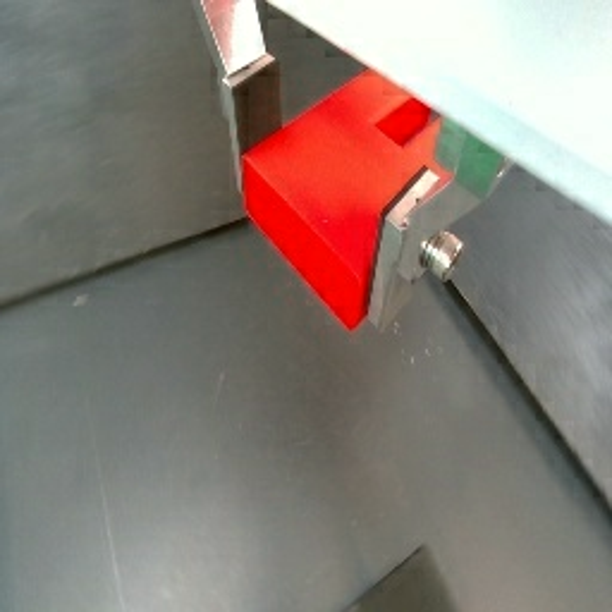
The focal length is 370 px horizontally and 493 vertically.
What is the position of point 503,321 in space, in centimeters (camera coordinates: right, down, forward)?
(13.9, 0.8, 25.3)

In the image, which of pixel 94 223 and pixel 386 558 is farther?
pixel 94 223

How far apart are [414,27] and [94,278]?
0.252m

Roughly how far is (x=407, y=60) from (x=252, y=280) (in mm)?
207

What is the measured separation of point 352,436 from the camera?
0.225 metres

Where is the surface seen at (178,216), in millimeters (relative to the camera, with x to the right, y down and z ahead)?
(-88, -49, 270)

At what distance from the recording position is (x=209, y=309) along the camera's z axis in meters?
0.257

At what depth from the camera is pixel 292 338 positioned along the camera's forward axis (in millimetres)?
252

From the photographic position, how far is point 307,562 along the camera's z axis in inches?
7.53

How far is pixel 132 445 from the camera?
210 millimetres

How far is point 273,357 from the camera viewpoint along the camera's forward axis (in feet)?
0.801

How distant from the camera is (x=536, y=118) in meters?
0.060

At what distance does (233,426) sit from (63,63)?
20.0 cm

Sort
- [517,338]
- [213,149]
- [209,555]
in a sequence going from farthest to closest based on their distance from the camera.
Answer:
[213,149], [517,338], [209,555]

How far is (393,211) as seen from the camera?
0.109 metres

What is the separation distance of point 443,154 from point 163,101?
0.215m

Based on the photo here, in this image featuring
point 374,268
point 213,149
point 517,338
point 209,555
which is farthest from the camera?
point 213,149

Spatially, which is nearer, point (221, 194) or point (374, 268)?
point (374, 268)

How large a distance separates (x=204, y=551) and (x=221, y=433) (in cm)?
4.8

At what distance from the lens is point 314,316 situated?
26.2 cm

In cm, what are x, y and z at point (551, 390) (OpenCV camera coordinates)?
(15.8, 4.0, 23.1)

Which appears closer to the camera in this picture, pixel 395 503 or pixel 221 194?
pixel 395 503

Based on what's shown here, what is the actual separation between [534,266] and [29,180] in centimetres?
32.9
